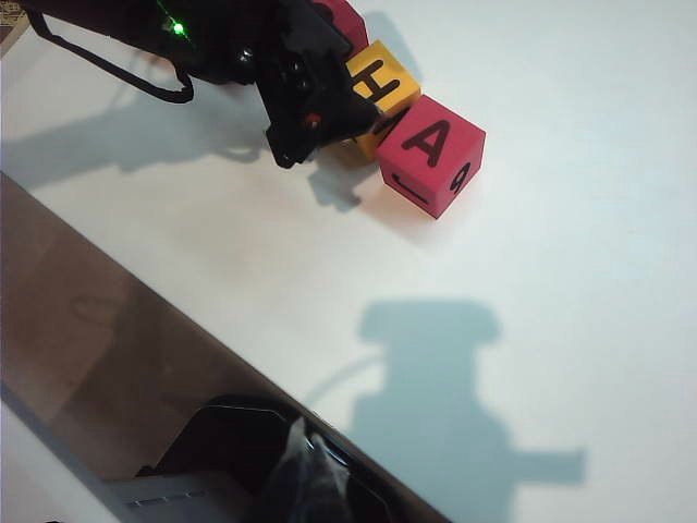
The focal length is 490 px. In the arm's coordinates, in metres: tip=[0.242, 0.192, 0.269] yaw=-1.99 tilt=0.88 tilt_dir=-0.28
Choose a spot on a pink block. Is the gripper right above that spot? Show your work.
Pink block: pixel (429, 157)
Where the gripper would land: (405, 432)
Offset right in the image ≈ 0.021 m
Offset up in the image ≈ 0.166 m
Image right, in the arm's axes = (cos(yaw), sin(yaw)) = (cos(-1.99), sin(-1.99)) = (-0.407, -0.913)
Image up, in the arm's axes = (-sin(yaw), cos(yaw)) = (0.913, -0.407)
Move = offset right × image right + offset up × image up = 0.021 × (-0.407, -0.913) + 0.166 × (0.913, -0.407) = (0.143, -0.087) m
Target = tip + move = (0.242, 0.192) + (0.143, -0.087) = (0.385, 0.105) m
Length of the move = √(0.143² + (-0.087)²) = 0.167 m
Lined up (within 0.02 m)? 0.167 ≥ 0.02, so no
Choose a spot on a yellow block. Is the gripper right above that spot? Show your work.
Yellow block: pixel (383, 81)
Where the gripper would land: (405, 432)
Offset right in the image ≈ -0.008 m
Offset up in the image ≈ 0.224 m
Image right, in the arm's axes = (cos(yaw), sin(yaw)) = (cos(-1.99), sin(-1.99)) = (-0.407, -0.913)
Image up, in the arm's axes = (-sin(yaw), cos(yaw)) = (0.913, -0.407)
Move = offset right × image right + offset up × image up = -0.008 × (-0.407, -0.913) + 0.224 × (0.913, -0.407) = (0.208, -0.084) m
Target = tip + move = (0.242, 0.192) + (0.208, -0.084) = (0.450, 0.108) m
Length of the move = √(0.208² + (-0.084)²) = 0.224 m
Lined up (within 0.02 m)? 0.224 ≥ 0.02, so no
